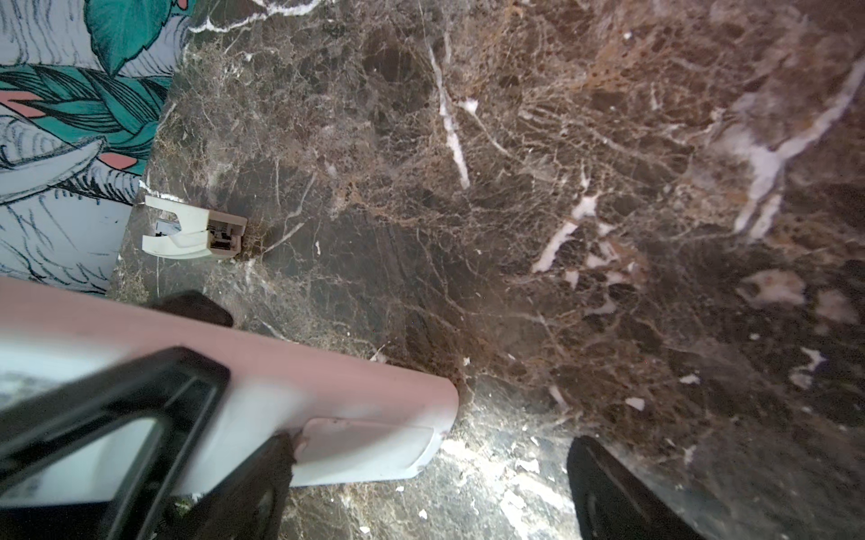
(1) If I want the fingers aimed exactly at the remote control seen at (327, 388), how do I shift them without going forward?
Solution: left: 3.1 cm and up: 1.5 cm
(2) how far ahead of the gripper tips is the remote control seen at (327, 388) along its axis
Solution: 1.0 cm
